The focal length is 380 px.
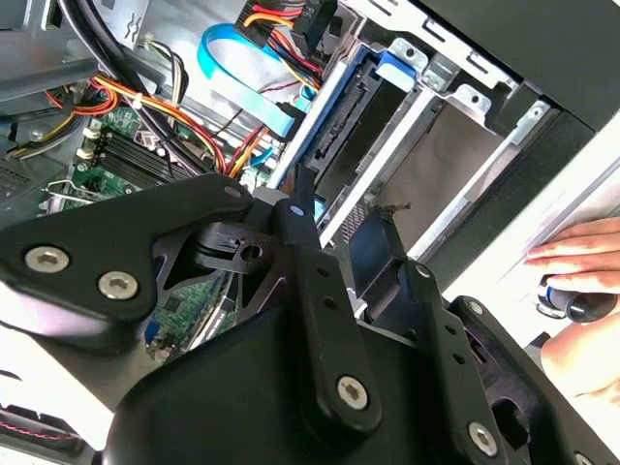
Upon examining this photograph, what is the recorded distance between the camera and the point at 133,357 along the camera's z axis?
0.07 metres

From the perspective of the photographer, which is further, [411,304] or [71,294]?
[411,304]

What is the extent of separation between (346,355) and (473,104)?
0.14 metres

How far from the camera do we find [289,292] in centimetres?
8.7

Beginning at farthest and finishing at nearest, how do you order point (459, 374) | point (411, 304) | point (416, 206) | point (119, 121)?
point (119, 121), point (416, 206), point (411, 304), point (459, 374)

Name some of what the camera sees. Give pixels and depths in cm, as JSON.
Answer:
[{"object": "disk", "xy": [354, 116], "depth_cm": 18.0}]

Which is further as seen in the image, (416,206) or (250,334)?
(416,206)

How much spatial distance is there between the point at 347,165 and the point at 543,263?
29.4cm

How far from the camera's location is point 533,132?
164 millimetres

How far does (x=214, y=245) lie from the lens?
105mm

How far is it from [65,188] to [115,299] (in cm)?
33.4

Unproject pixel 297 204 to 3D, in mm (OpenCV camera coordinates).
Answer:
(-3, -8, 118)

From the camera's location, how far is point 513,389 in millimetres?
97

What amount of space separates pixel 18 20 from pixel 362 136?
0.604 ft

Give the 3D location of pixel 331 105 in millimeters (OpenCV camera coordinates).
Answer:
(11, -60, 185)

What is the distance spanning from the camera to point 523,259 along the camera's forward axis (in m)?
0.40

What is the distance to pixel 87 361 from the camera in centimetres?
6.2

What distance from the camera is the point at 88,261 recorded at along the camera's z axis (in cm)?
6.7
